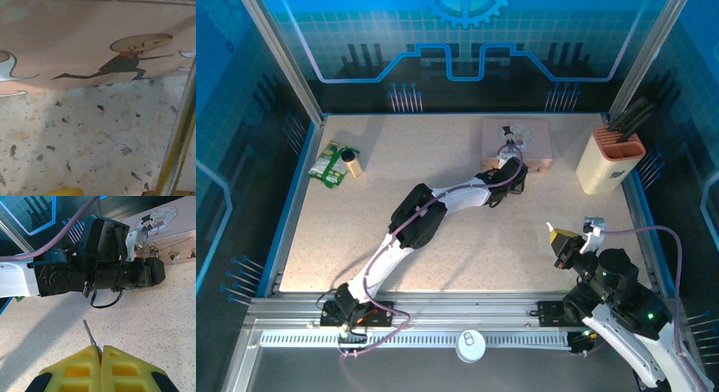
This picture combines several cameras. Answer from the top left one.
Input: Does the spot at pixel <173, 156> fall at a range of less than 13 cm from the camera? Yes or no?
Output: Yes.
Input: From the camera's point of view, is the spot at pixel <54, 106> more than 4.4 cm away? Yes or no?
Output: Yes.
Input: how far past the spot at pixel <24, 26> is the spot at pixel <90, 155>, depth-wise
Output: 4.2 cm.
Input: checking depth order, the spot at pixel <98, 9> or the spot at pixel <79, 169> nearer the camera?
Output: The spot at pixel <98, 9>.
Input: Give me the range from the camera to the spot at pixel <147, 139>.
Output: 10.7 cm.
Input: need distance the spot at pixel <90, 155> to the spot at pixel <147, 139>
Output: 1.6 cm.
